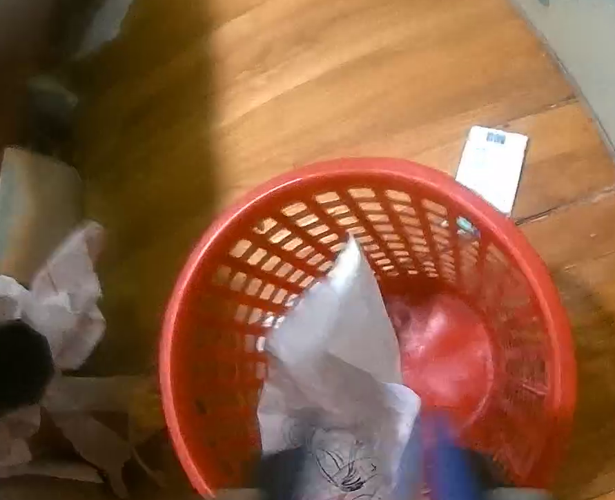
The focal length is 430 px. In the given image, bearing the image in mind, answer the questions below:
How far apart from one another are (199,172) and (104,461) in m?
0.441

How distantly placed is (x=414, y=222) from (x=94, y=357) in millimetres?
639

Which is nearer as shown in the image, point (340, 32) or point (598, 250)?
point (598, 250)

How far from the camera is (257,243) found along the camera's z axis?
0.315m

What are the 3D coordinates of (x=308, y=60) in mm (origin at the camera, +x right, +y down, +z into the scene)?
(-6, -299, 623)

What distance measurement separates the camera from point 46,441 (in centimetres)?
36.3

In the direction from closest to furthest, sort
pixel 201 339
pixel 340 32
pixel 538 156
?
pixel 201 339
pixel 538 156
pixel 340 32

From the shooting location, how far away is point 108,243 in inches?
28.61

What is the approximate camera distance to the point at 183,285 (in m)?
0.294

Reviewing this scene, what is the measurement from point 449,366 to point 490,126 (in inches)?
11.63

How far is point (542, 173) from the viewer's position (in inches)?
17.19

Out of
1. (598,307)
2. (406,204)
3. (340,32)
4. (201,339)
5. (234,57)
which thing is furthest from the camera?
(234,57)

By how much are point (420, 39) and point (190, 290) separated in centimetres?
48.4

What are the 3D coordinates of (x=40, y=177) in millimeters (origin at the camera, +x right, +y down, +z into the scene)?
(-530, -161, 714)

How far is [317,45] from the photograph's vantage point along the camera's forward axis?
0.625 meters

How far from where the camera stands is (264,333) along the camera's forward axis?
37.5 centimetres

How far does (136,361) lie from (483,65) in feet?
2.213

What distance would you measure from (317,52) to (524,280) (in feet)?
1.770

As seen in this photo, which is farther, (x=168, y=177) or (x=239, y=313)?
(x=168, y=177)

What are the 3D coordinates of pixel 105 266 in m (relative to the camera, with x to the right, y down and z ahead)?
(-0.369, 0.017, 0.715)

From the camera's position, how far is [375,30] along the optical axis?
0.587 meters

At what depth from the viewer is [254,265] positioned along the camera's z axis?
334 millimetres

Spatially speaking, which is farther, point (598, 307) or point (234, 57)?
point (234, 57)
